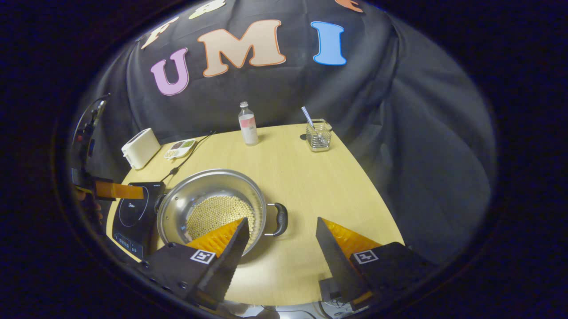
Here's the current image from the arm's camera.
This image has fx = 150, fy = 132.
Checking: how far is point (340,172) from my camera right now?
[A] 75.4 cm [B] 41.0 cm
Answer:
[B]
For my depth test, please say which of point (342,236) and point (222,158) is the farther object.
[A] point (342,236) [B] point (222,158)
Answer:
[B]
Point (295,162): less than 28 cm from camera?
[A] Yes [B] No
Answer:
[B]
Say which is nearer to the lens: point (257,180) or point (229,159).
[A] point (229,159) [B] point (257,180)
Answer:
[B]
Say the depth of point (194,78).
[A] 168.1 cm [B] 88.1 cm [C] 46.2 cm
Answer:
[C]
